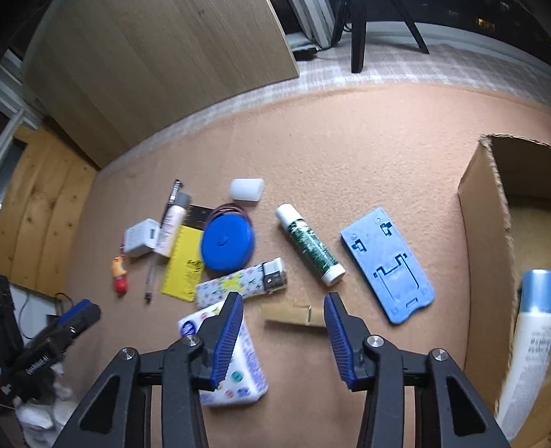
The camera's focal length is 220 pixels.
whether the spot at pixel (x=397, y=300) is farther from the viewer than the spot at pixel (x=399, y=366)
(A) No (B) Yes
B
Checking: how far is the spot at pixel (x=276, y=240) from my camera right now?
(A) 10.9cm (B) 18.1cm
B
distance from camera to the spot at pixel (x=446, y=280)?
(A) 11.8cm (B) 4.5cm (C) 19.1cm (D) 7.3cm
A
What is the Euclidean distance between the spot at pixel (x=152, y=338) and the spot at pixel (x=397, y=300)?
(A) 23.9cm (B) 49.9cm
A
Which one's further back, the spot at pixel (x=436, y=311) or the spot at pixel (x=152, y=338)?
(A) the spot at pixel (x=436, y=311) (B) the spot at pixel (x=152, y=338)
B
How far away does the spot at pixel (x=329, y=355) sit from the point where this was shot?
(A) 18.8cm (B) 13.2cm (C) 9.3cm (D) 6.5cm
B
